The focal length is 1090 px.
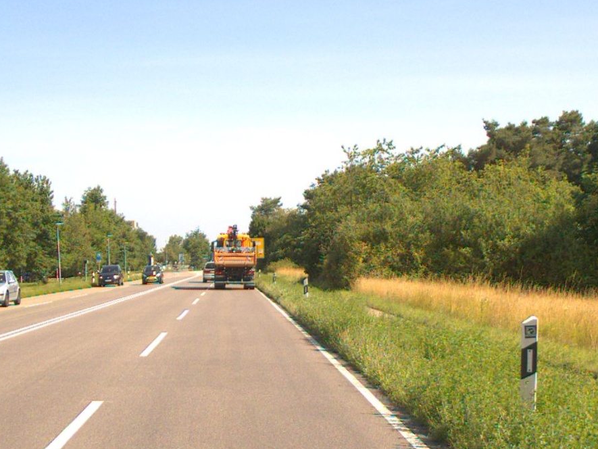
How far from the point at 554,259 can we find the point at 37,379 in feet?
137

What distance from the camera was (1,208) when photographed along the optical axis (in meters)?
76.6

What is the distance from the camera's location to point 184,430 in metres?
10.1

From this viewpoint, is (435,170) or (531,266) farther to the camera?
(435,170)

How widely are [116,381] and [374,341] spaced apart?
14.1 feet

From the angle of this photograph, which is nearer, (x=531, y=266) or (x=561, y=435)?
(x=561, y=435)

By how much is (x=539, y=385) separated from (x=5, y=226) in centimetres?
7099

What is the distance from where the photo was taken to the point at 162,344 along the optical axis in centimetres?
2073

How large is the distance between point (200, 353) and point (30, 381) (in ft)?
16.1

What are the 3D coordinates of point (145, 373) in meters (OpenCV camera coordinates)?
(-2.15, 1.98, 15.14)

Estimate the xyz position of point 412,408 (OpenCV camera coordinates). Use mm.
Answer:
(1185, 1825, 11381)

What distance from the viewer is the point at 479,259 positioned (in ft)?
176

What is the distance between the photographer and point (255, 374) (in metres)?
15.2

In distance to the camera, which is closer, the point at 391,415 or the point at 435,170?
the point at 391,415

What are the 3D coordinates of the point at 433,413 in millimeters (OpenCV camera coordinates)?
(1289, 1728, 10491)

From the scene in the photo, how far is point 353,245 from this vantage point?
58800mm

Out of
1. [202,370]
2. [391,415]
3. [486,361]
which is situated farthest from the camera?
[202,370]

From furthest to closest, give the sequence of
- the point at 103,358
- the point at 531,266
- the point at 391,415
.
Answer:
the point at 531,266
the point at 103,358
the point at 391,415

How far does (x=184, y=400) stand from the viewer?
12178 mm

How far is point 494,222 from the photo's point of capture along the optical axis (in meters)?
54.3

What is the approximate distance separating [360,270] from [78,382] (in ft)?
141

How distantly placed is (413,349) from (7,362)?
6188 millimetres

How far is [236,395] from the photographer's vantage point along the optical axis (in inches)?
502
